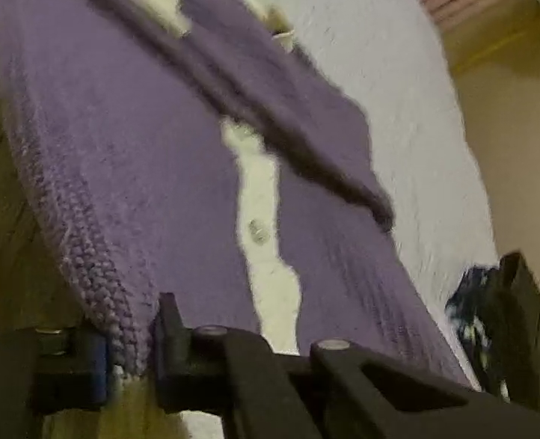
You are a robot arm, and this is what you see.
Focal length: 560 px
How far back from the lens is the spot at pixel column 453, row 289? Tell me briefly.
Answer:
About 2.7 ft.
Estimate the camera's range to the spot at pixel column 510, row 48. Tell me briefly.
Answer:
Roughly 6.9 ft.
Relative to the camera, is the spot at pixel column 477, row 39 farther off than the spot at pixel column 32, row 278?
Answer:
Yes
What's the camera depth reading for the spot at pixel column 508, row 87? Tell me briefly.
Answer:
Depth: 6.8 ft.
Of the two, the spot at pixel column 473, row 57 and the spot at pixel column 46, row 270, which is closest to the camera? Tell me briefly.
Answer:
The spot at pixel column 46, row 270 is nearer the lens.
